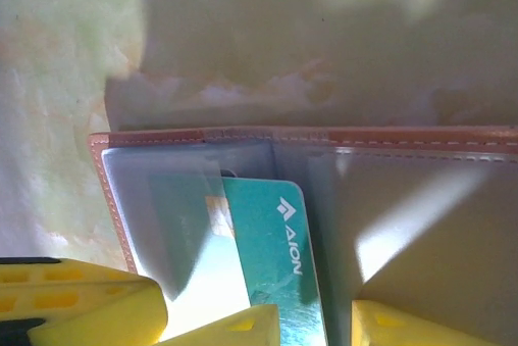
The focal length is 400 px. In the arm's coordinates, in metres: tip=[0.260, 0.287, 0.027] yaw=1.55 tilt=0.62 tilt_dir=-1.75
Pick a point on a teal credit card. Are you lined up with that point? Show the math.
Teal credit card: at (275, 237)
Spot straight below the gripper: (321, 315)
Offset right in the image ≈ -0.011 m
Offset up in the image ≈ 0.019 m
Image right, in the arm's axes = (cos(yaw), sin(yaw)) = (cos(1.55), sin(1.55)) = (0.021, 1.000)
Image up, in the arm's axes = (-sin(yaw), cos(yaw)) = (-1.000, 0.021)
Move = offset right × image right + offset up × image up = -0.011 × (0.021, 1.000) + 0.019 × (-1.000, 0.021) = (-0.019, -0.011) m
Target = tip + move = (0.260, 0.287) + (-0.019, -0.011) = (0.241, 0.276) m
Distance to move = √((-0.019)² + (-0.011)²) = 0.022 m
Lined up (within 0.02 m)? 0.022 ≥ 0.02, so no
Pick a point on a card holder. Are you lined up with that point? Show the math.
Card holder: at (468, 247)
Spot straight below the gripper: (321, 315)
Offset right in the image ≈ 0.029 m
Offset up in the image ≈ 0.023 m
Image right, in the arm's axes = (cos(yaw), sin(yaw)) = (cos(1.55), sin(1.55)) = (0.021, 1.000)
Image up, in the arm's axes = (-sin(yaw), cos(yaw)) = (-1.000, 0.021)
Move = offset right × image right + offset up × image up = 0.029 × (0.021, 1.000) + 0.023 × (-1.000, 0.021) = (-0.022, 0.029) m
Target = tip + move = (0.260, 0.287) + (-0.022, 0.029) = (0.238, 0.316) m
Distance to move = √((-0.022)² + 0.029²) = 0.036 m
Lined up (within 0.02 m)? 0.036 ≥ 0.02, so no
